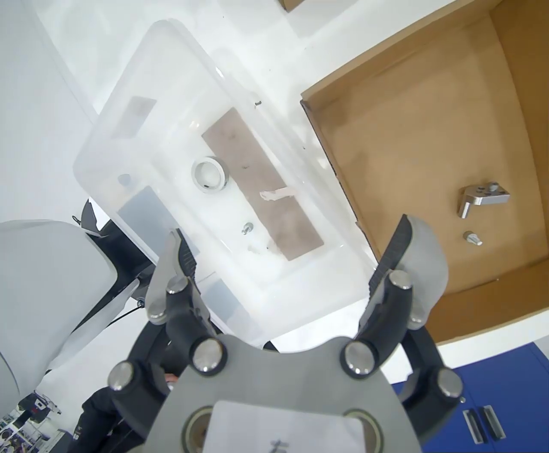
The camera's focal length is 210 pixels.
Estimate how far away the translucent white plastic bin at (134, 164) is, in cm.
25.9
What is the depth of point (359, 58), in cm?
15.8
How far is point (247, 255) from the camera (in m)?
0.319
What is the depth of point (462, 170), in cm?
22.8
